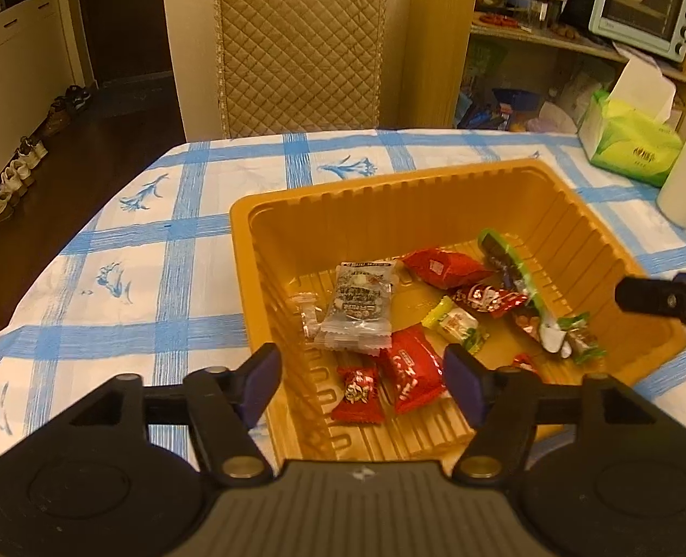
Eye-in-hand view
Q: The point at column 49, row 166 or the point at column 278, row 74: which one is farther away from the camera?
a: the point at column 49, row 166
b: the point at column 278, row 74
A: a
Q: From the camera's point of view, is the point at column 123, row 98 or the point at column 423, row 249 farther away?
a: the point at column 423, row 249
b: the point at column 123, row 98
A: b
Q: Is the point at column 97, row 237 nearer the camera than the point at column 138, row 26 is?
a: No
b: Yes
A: b
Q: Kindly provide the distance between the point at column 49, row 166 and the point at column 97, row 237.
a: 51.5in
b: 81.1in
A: b
